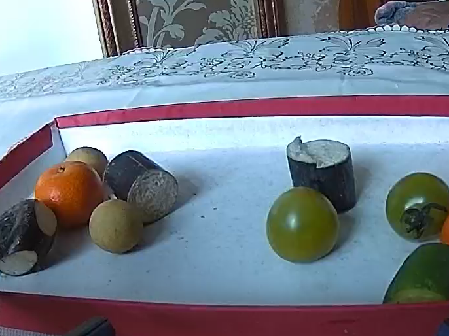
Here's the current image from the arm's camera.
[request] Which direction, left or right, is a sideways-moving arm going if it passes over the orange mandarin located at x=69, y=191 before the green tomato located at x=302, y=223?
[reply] right
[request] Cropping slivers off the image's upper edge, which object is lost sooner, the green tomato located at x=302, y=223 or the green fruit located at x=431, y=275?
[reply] the green tomato
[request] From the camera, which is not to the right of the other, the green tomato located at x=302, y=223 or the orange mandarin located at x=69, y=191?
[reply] the orange mandarin
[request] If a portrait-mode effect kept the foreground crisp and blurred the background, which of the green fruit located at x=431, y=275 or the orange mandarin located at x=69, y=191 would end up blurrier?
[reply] the orange mandarin
